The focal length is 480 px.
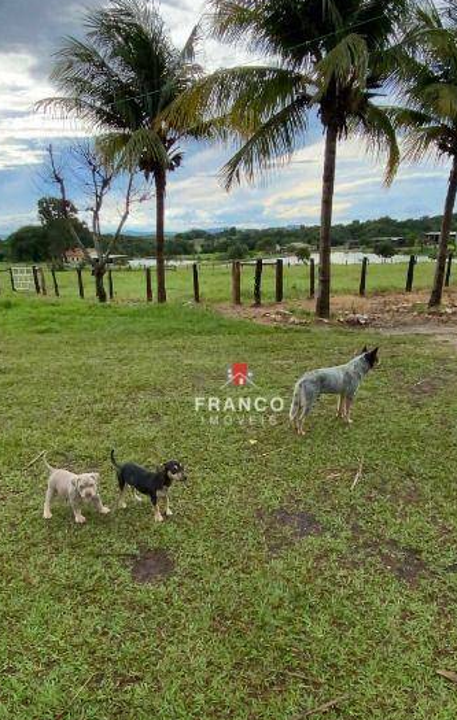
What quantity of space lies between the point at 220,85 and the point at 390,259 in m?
19.7

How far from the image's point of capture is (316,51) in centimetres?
807

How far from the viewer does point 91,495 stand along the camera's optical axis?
2447 millimetres

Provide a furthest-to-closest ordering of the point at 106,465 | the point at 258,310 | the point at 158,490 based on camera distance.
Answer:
1. the point at 258,310
2. the point at 106,465
3. the point at 158,490

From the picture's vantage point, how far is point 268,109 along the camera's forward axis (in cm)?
795

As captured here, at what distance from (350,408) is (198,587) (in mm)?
2340

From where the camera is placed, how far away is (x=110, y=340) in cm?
755

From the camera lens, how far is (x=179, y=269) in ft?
87.7

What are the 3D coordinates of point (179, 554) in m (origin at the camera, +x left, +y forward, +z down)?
(0.25, 2.33, 0.96)

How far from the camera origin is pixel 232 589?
2.11 m

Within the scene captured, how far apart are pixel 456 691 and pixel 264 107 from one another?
8149 mm

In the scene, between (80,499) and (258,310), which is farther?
(258,310)

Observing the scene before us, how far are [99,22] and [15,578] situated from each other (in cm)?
1164

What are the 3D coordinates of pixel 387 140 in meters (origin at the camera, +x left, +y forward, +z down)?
(-2.91, 8.90, -4.02)

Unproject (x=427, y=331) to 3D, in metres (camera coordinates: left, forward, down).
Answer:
(-3.37, 8.25, -0.48)

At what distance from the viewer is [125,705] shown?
5.13 feet

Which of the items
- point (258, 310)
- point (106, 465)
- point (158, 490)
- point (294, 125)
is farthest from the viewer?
point (258, 310)

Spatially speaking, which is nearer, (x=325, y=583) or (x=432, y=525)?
(x=325, y=583)

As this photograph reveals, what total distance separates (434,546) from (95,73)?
39.1 feet

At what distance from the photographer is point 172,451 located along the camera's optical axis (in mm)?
3457

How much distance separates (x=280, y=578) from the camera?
2.18 meters

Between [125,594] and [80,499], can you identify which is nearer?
[125,594]

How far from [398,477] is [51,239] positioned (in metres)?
46.5
